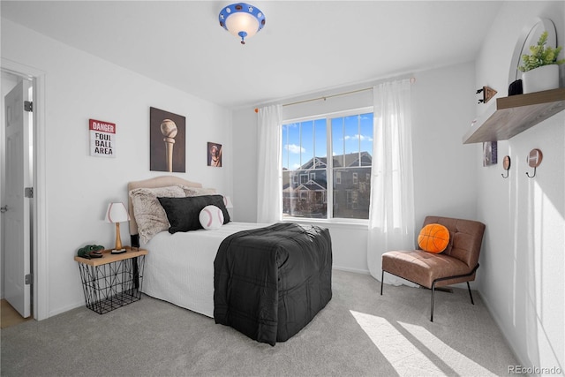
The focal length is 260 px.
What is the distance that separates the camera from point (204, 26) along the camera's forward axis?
2.30 metres

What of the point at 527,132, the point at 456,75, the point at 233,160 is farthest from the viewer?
the point at 233,160

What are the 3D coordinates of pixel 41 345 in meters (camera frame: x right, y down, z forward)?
(-1.80, 1.17, 1.97)

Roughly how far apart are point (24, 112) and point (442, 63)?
169 inches

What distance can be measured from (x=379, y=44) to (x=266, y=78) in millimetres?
1412

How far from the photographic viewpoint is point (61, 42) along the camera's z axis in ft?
8.30

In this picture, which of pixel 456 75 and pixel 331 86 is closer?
pixel 456 75

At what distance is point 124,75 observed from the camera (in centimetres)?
307

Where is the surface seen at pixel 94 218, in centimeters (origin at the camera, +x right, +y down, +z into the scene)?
(-198, 32, 277)

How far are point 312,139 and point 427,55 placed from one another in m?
1.80

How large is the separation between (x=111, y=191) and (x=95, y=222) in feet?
1.20

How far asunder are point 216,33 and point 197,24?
7.8 inches

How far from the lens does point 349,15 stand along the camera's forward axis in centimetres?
217

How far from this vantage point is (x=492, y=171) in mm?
2381

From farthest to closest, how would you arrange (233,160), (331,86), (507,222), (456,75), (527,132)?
(233,160)
(331,86)
(456,75)
(507,222)
(527,132)

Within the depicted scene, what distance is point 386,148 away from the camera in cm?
332

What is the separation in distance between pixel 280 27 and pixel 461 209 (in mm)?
2742

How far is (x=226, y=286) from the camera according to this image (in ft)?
7.04

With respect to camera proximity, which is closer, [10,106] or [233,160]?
[10,106]

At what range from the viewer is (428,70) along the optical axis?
10.4 feet

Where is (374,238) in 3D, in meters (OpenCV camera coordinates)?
(1.18, 0.64, 3.38)

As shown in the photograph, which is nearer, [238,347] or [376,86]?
[238,347]

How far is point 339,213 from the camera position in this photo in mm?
3895
